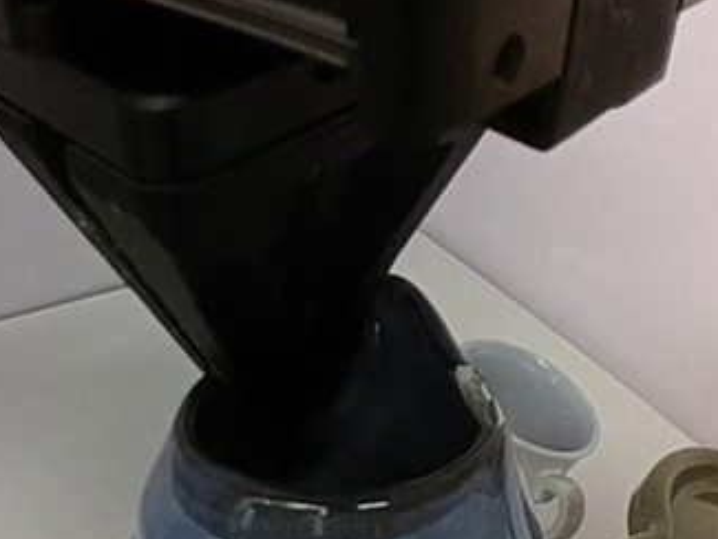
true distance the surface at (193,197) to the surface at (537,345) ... 59.6 centimeters
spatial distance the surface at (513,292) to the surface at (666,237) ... 15.6 centimeters
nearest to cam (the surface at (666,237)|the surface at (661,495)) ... the surface at (661,495)
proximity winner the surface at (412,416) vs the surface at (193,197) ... the surface at (193,197)
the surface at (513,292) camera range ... 70.4 centimeters
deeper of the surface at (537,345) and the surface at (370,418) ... the surface at (537,345)
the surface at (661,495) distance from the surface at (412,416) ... 19.5 centimeters
